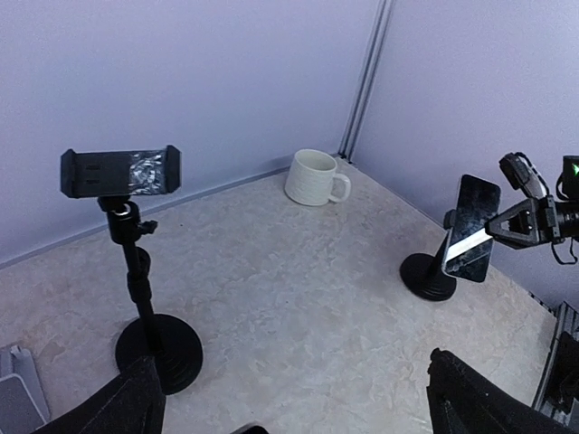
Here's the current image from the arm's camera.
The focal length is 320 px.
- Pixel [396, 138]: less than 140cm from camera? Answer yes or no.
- yes
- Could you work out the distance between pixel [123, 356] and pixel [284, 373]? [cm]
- 20.2cm
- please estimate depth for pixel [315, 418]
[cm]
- 32.8cm
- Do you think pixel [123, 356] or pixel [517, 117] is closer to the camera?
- pixel [123, 356]
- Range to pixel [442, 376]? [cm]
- 8.4cm
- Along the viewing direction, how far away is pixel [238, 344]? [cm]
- 39.3cm
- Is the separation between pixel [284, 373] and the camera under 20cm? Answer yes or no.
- no
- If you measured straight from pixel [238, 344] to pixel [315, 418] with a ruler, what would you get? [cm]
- 13.8cm
